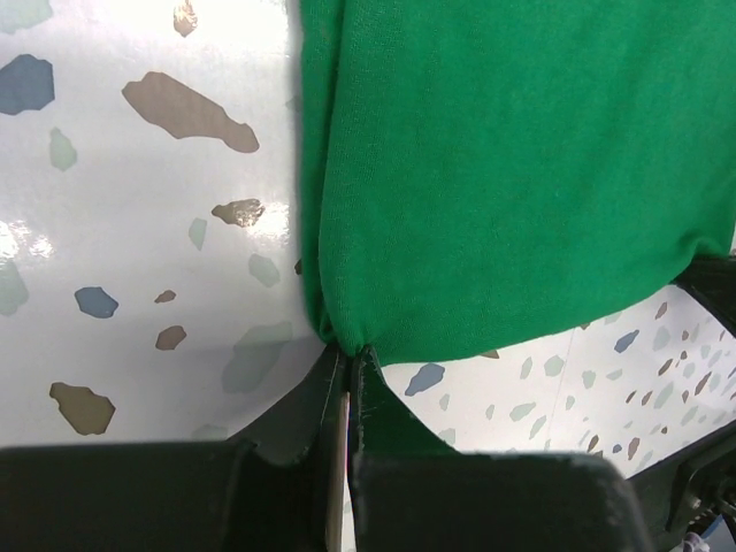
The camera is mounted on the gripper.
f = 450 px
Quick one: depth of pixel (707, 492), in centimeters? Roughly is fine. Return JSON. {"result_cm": 38}
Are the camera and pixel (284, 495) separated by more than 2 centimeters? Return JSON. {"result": true}
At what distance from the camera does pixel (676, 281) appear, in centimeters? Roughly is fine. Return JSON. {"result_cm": 24}
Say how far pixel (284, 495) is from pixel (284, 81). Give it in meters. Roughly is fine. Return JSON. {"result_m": 0.10}
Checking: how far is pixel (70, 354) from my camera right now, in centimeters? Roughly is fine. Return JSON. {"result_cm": 11}
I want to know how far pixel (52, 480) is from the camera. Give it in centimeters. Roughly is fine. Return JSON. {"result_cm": 3}
